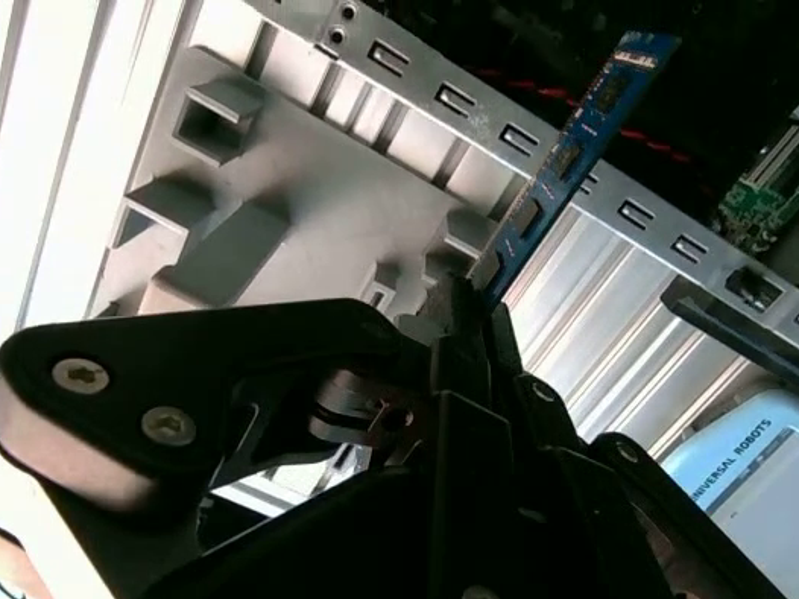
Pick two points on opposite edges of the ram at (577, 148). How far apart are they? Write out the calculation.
Physical size ≈ 7.0 cm
Edge pixels: (486, 287), (654, 34)
Apparent size = √((654 − 486)² + (287 − 34)²) = 304 px
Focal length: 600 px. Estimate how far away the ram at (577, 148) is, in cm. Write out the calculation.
Distance = focal length × physical size / apparent size = 600 × 7.0 / 304 = 13.8 cm
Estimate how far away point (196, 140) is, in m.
0.310
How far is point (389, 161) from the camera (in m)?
0.344
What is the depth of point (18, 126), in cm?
34.4
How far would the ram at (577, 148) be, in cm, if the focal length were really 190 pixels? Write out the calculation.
Distance = focal length × physical size / apparent size = 190 × 7.0 / 304 = 4.4 cm
